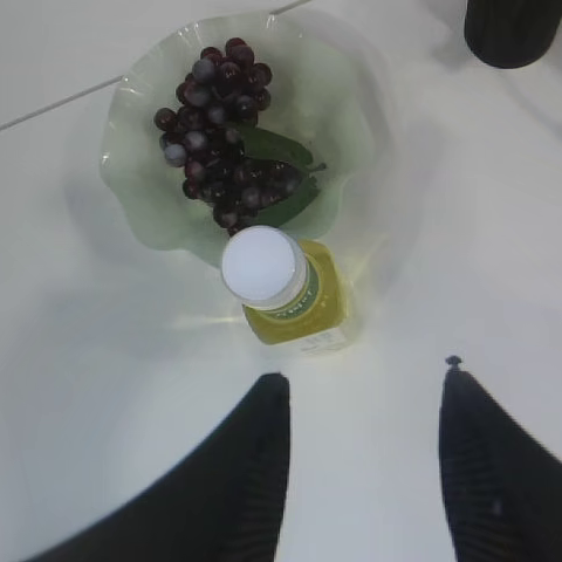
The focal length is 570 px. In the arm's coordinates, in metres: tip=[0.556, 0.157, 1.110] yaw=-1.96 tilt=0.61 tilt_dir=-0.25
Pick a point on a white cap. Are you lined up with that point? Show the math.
White cap: pixel (289, 299)
Where the gripper would land if it went straight down: (401, 404)
Error right in the picture ≈ -0.052 m
Error up in the picture ≈ 0.053 m
Picture right, in the arm's axes = (cos(yaw), sin(yaw)) = (cos(-1.96), sin(-1.96)) = (-0.379, -0.925)
Picture up, in the arm's axes = (-sin(yaw), cos(yaw)) = (0.925, -0.379)
Move = error right × picture right + error up × picture up = -0.052 × (-0.379, -0.925) + 0.053 × (0.925, -0.379) = (0.069, 0.028) m
Goal = tip + move = (0.556, 0.157) + (0.069, 0.028) = (0.625, 0.185) m
Length of the move = √(0.069² + 0.028²) = 0.074 m
Lined up (within 0.02 m)? 0.074 ≥ 0.02, so no
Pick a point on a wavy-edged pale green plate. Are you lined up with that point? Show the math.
Wavy-edged pale green plate: pixel (137, 211)
Where the gripper would land if it went straight down: (401, 404)
Error right in the picture ≈ -0.207 m
Error up in the picture ≈ 0.150 m
Picture right, in the arm's axes = (cos(yaw), sin(yaw)) = (cos(-1.96), sin(-1.96)) = (-0.379, -0.925)
Picture up, in the arm's axes = (-sin(yaw), cos(yaw)) = (0.925, -0.379)
Move = error right × picture right + error up × picture up = -0.207 × (-0.379, -0.925) + 0.150 × (0.925, -0.379) = (0.217, 0.135) m
Goal = tip + move = (0.556, 0.157) + (0.217, 0.135) = (0.773, 0.292) m
Length of the move = √(0.217² + 0.135²) = 0.256 m
Lined up (within 0.02 m)? 0.256 ≥ 0.02, so no
